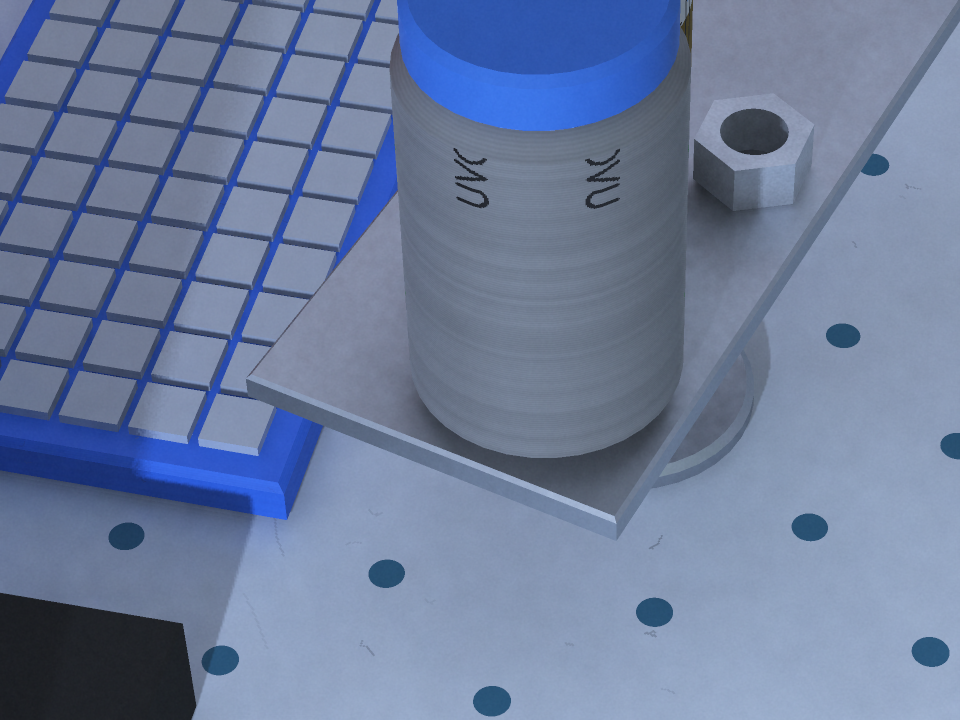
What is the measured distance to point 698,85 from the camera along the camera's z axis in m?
0.758

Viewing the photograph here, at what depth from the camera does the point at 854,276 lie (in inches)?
32.52

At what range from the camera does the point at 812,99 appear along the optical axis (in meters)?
0.753

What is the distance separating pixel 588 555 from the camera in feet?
2.496

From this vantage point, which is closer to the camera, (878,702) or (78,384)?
(878,702)

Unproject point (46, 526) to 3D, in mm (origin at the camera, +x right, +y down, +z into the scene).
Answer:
(-112, 43, 773)

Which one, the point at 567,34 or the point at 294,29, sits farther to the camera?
the point at 294,29

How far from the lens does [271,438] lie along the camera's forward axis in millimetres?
773

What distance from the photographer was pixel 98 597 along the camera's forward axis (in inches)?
29.78

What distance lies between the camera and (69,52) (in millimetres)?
875

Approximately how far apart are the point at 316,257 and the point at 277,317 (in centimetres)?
2.4

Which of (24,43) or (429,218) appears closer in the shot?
(429,218)

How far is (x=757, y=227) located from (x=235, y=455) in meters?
0.149

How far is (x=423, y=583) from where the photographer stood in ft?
2.481

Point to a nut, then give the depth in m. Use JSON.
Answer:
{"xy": [753, 132], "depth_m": 0.737}

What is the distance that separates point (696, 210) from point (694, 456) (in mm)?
76

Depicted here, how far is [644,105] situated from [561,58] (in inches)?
0.94

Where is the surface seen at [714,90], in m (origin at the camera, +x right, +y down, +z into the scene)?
(0.059, -0.068, 0.757)
